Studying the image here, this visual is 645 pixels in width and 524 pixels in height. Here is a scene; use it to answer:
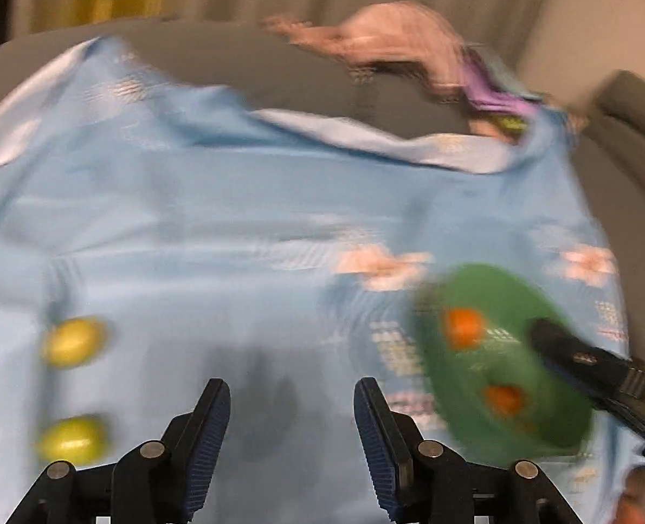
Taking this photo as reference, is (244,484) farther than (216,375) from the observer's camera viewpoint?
No

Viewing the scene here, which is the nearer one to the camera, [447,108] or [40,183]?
[40,183]

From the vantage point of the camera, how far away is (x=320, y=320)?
299mm

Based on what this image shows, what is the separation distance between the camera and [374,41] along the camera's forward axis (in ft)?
1.71

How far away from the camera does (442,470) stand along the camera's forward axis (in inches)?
2.52

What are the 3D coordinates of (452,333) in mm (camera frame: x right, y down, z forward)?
(123, 64, 293)

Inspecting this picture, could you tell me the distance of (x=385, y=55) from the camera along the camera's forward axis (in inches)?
20.65

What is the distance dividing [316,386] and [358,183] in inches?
13.77

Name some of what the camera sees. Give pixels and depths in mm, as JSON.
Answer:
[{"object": "pink cloth", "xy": [385, 37], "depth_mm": 518}, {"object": "light blue floral cloth", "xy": [200, 209], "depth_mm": 354}]

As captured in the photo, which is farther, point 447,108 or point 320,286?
point 447,108

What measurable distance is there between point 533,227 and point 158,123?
740 mm

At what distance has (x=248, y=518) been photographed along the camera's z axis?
15.8 cm

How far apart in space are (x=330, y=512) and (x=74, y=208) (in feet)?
1.28

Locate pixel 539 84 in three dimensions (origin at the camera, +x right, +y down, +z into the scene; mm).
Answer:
(931, -782, 1059)

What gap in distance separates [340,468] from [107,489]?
7.33 inches

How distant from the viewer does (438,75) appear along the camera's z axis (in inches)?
21.44

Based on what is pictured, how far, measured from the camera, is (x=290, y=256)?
31.6 centimetres

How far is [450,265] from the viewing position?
17.16 inches
